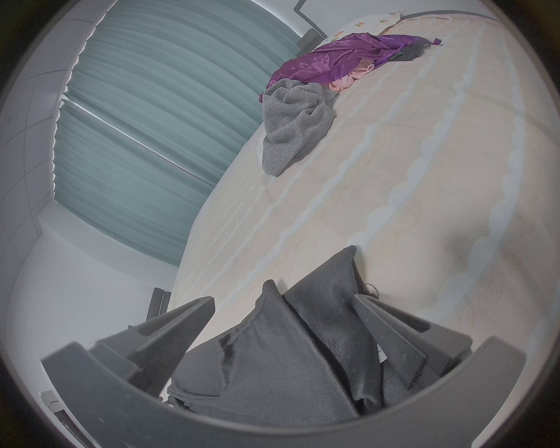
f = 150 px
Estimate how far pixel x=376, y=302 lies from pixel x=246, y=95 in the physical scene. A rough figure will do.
About 1630 mm.

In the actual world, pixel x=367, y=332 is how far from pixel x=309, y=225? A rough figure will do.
About 121 mm.

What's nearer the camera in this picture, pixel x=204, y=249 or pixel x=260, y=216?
Pixel x=260, y=216.

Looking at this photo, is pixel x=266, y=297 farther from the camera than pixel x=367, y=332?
Yes.

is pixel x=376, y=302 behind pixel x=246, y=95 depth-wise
No.

